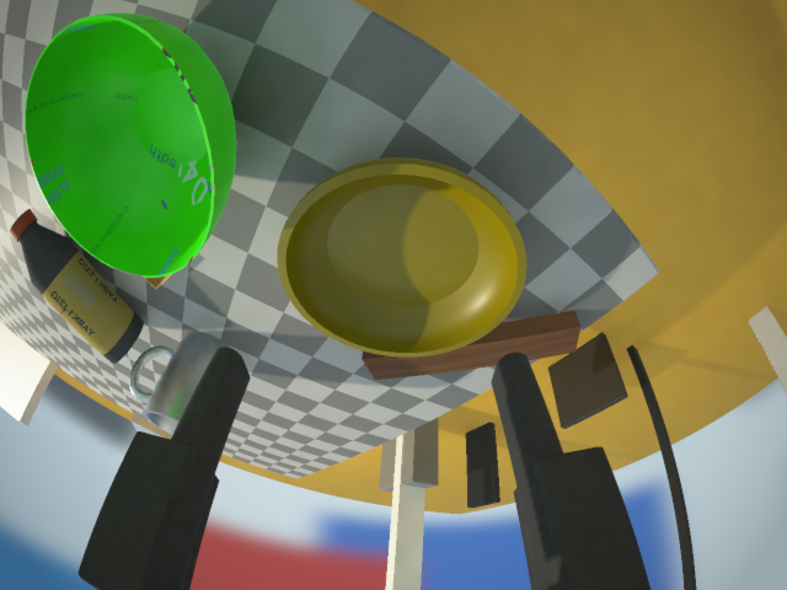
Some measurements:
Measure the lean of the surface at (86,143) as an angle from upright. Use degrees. 35
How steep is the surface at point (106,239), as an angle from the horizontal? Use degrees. 82
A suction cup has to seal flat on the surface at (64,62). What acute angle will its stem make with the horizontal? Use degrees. 13
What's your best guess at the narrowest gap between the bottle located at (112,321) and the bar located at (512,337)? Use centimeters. 22.3
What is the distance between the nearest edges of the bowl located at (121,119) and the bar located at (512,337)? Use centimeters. 15.4
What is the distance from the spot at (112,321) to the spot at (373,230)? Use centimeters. 26.1
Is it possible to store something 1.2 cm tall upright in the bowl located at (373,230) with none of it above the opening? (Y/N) Y
